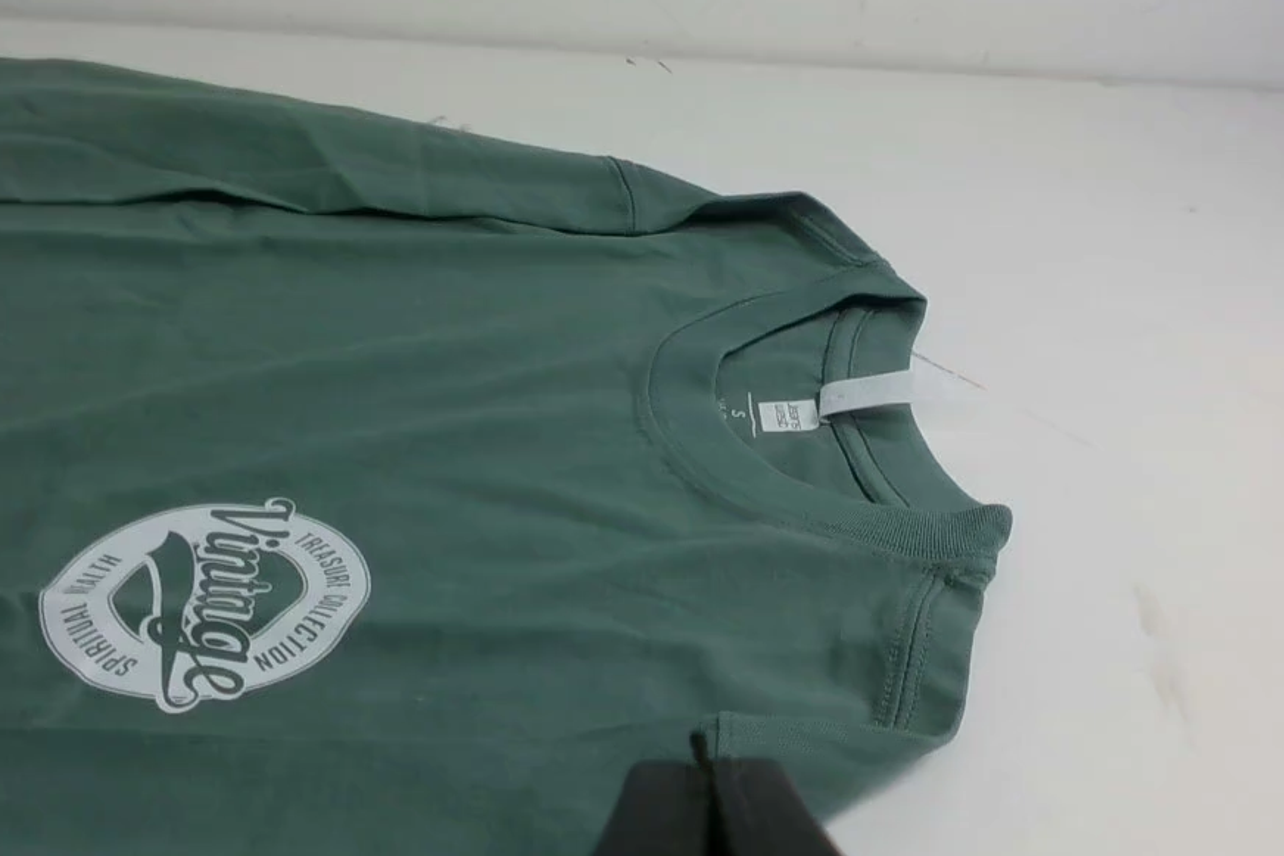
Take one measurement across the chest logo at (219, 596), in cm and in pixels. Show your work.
Real size: about 8.0 cm
Opposite edges: (59, 658), (352, 545)
Apparent size = sqrt((352 - 59)^2 + (658 - 545)^2) = 314 px
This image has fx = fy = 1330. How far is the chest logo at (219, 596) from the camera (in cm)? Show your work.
Distance from the camera = focal length * real size / apparent size = 1330 * 8.0 / 314 = 33.9 cm
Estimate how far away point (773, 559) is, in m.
0.392
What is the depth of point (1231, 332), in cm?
53.0
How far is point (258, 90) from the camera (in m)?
0.671
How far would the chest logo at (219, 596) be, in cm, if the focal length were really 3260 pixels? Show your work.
Distance from the camera = focal length * real size / apparent size = 3260 * 8.0 / 314 = 83.1 cm
